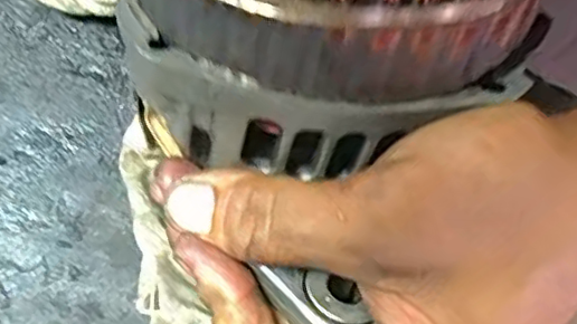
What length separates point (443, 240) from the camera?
0.162 meters

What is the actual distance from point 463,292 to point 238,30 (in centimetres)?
8.2

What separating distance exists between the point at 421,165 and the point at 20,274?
0.159 meters

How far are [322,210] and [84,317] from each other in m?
0.124

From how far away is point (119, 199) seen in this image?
0.856 feet

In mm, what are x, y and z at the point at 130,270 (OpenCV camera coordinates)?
(-62, 43, 251)

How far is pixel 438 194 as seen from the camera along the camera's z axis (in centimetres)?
16.4

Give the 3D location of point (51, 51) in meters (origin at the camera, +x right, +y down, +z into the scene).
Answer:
(-0.104, -0.049, 0.279)

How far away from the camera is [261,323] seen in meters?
0.178

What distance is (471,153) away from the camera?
17.3 cm

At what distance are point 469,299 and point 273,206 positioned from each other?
5.0 cm

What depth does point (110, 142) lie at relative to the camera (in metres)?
0.270

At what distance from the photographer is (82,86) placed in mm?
276

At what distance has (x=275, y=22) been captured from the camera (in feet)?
0.527

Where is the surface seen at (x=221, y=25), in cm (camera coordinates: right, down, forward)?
(-1.7, -3.4, 16.5)

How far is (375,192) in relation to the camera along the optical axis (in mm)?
163

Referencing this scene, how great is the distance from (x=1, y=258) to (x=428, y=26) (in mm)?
177

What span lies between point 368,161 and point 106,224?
0.117m
